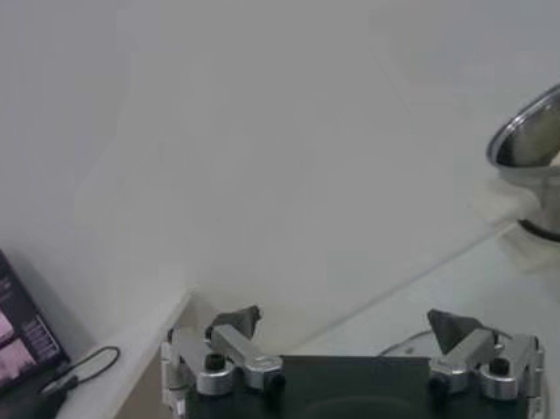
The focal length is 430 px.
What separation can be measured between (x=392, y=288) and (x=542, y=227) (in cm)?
40.6

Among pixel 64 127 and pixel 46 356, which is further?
pixel 46 356

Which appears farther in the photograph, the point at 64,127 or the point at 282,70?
the point at 64,127

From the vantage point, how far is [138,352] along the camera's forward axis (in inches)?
25.22

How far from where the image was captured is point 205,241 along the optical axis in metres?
0.78

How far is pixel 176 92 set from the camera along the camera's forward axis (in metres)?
0.72

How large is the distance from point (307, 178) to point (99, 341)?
1.641 feet

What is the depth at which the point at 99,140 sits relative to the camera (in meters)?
0.75

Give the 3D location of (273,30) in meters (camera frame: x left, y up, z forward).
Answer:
(0.009, 0.277, 0.671)

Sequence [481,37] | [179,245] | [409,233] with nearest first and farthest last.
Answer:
[481,37] → [409,233] → [179,245]

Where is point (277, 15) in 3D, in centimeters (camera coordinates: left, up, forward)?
(0.3, 29.8, 66.5)

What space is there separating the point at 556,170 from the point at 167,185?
60.1 cm

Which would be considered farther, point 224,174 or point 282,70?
point 224,174

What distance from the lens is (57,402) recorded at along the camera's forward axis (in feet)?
2.03

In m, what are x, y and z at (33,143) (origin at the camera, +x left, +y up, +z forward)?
(0.410, 0.111, 0.769)

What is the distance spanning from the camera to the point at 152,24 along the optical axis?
69.3 cm

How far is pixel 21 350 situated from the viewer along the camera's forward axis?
827mm

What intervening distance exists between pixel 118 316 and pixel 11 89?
424 mm

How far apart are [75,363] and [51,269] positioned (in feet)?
0.57

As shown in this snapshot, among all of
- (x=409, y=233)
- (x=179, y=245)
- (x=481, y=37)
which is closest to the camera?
(x=481, y=37)

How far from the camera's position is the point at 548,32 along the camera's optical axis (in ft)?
2.02

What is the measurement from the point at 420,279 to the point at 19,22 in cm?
77.3

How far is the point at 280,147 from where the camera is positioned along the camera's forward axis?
0.72 metres
